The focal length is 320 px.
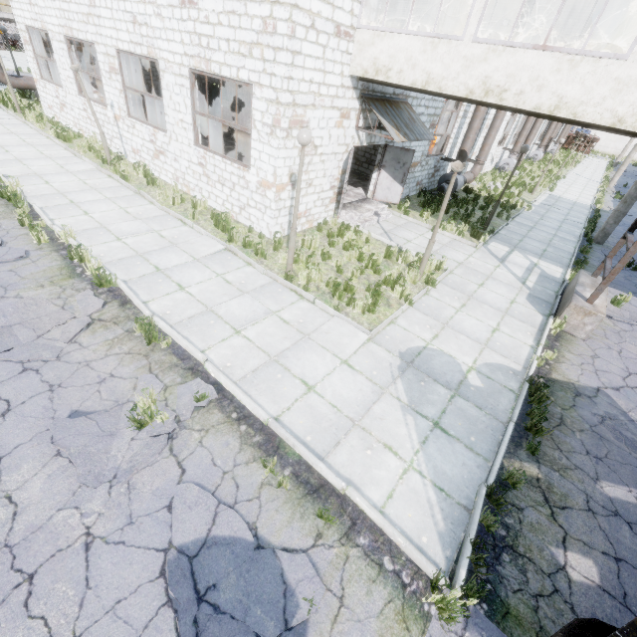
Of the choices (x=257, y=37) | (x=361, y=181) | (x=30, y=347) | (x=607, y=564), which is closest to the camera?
(x=607, y=564)

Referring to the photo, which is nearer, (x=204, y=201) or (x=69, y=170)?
(x=204, y=201)

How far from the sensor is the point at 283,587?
11.4ft

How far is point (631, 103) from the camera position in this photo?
6.09 meters

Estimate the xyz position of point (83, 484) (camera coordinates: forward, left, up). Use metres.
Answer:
(3.94, 2.91, -2.05)

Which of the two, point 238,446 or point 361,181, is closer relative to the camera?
point 238,446

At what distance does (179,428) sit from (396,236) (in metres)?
10.1

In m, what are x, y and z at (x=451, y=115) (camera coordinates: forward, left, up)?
(17.56, -7.33, 11.17)

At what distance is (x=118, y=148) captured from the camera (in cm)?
1324

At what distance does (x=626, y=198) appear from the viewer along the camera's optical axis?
14.2 meters

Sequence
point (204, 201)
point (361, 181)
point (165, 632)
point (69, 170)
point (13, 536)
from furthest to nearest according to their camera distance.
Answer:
1. point (361, 181)
2. point (69, 170)
3. point (204, 201)
4. point (13, 536)
5. point (165, 632)

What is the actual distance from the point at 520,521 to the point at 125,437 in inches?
224

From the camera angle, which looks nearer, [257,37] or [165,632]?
[165,632]

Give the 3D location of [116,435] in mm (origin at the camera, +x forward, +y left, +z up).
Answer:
(4535, 2870, -1665)

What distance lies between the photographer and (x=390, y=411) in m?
5.62

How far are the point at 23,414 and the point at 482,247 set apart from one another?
14044 millimetres

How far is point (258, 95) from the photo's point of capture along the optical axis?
8.31 metres

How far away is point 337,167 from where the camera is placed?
36.0 feet

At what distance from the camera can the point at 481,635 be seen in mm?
3459

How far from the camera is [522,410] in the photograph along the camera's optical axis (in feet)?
20.1

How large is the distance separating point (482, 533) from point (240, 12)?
11573mm

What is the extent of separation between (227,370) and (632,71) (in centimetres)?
933

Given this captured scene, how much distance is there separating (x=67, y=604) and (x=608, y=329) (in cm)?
1253
